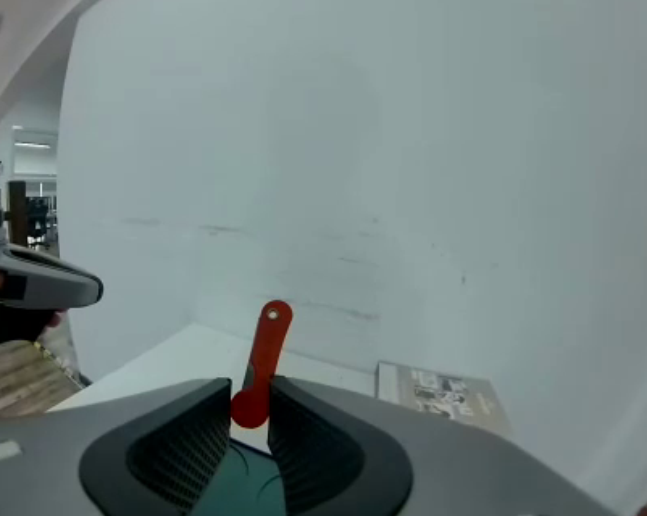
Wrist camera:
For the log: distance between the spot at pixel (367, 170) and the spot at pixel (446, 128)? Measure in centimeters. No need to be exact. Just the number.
18
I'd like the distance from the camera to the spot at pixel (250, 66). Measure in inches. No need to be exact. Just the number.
19
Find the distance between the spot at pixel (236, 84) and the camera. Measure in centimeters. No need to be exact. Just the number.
48
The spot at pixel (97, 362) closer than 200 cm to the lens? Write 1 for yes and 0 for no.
1
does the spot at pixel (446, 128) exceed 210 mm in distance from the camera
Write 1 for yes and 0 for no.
1
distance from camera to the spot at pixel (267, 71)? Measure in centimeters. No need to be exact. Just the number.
47
